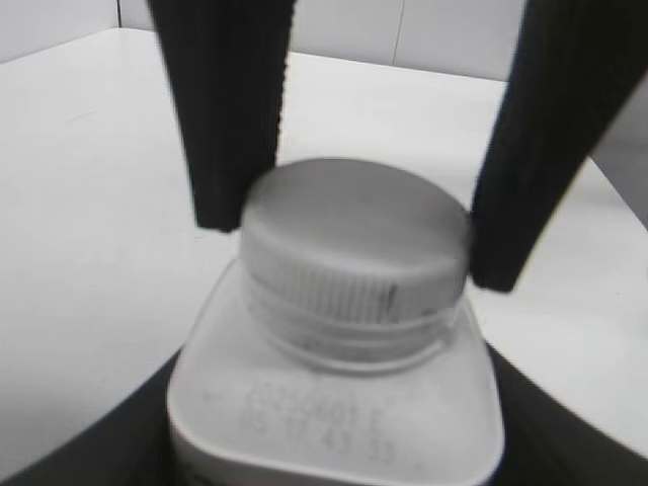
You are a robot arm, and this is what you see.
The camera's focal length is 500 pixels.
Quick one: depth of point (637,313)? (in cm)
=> Around 24.5 cm.
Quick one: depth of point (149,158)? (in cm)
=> Around 34.4 cm.
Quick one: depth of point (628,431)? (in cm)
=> Around 18.4 cm.
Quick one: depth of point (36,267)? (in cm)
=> Around 23.5 cm.
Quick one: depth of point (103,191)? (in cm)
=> Around 30.0 cm.
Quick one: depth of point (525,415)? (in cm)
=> Around 8.3 cm.
